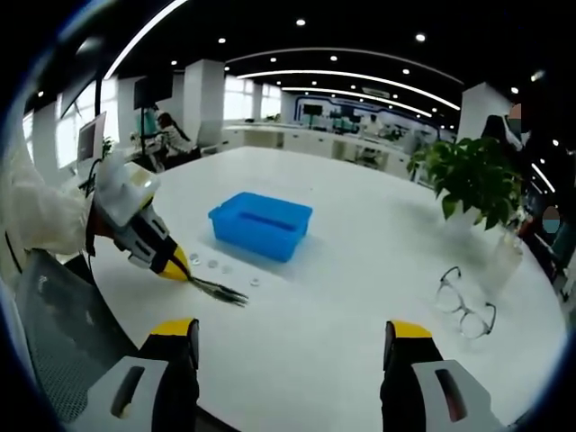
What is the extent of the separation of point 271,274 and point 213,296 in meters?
0.095

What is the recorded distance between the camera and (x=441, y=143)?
0.387 m

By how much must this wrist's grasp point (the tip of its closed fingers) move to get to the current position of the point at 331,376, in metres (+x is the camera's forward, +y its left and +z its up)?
(0.037, -0.042, -0.098)

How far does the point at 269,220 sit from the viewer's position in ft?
1.324

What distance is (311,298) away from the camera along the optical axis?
256 mm

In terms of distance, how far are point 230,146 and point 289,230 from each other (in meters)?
3.436

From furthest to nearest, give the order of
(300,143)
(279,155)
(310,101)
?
1. (310,101)
2. (300,143)
3. (279,155)

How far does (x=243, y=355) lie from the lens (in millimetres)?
178

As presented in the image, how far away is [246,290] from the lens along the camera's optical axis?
0.847 feet

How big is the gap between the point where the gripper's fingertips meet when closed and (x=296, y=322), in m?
0.110

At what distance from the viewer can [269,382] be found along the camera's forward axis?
15.4cm

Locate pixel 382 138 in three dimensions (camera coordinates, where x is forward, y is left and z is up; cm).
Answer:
(427.5, -253.6, 255.9)

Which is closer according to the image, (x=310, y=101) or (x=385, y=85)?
(x=385, y=85)

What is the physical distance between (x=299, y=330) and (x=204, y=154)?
92.35 inches

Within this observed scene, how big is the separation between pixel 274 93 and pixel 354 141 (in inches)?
172.97

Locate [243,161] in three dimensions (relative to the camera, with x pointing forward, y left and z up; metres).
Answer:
(0.838, 0.218, 0.334)

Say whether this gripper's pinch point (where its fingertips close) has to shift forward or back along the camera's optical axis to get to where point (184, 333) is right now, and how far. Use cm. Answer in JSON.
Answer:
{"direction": "back", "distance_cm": 4.6}

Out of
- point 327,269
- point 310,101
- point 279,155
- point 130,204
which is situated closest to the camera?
point 130,204

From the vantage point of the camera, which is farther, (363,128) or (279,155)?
(363,128)

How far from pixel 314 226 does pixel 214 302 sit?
26.2 cm

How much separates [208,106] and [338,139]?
310.4cm

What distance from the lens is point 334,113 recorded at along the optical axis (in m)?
4.765

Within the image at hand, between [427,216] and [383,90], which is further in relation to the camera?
[383,90]

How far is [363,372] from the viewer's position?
16.4 cm

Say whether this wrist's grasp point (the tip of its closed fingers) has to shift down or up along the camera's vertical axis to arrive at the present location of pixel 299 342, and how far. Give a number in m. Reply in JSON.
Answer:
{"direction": "down", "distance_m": 0.069}

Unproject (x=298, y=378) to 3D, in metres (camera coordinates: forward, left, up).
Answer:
(0.160, -0.009, -0.157)

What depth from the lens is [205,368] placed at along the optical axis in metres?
0.156
